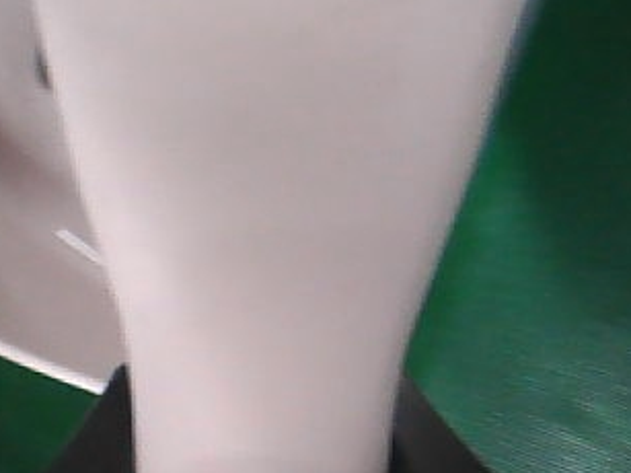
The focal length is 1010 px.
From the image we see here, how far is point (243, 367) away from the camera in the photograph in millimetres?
89

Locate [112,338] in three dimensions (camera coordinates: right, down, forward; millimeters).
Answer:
(-46, 23, 230)

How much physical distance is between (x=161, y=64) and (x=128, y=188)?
11 millimetres

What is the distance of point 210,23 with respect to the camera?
83 mm

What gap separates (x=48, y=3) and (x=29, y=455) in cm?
21.5

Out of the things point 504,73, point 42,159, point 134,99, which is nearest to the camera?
point 134,99

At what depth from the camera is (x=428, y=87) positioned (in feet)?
0.290

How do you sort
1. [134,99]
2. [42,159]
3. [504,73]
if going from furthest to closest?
[42,159], [504,73], [134,99]

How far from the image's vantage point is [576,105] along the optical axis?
24.0 cm

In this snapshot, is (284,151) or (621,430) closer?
(284,151)

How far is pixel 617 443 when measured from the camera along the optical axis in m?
0.256

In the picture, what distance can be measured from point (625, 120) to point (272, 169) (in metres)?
0.172

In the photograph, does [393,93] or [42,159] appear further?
[42,159]

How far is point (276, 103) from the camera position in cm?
8.5

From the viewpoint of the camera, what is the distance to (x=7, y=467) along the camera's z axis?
0.278 metres

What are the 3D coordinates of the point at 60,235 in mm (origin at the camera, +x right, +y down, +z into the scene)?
(-63, 0, 247)

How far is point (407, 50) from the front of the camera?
8.7cm

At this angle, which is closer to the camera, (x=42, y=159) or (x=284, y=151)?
(x=284, y=151)

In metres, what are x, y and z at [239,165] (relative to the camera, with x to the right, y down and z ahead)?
(-0.006, -0.006, 0.086)

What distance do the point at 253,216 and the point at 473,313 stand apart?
17.4 cm

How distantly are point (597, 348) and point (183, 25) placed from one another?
0.626ft

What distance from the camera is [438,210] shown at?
94 millimetres

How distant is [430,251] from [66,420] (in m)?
0.202
